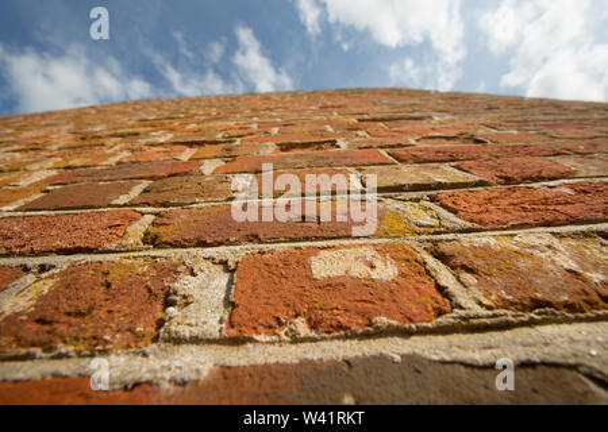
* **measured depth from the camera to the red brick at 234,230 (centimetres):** 23.4
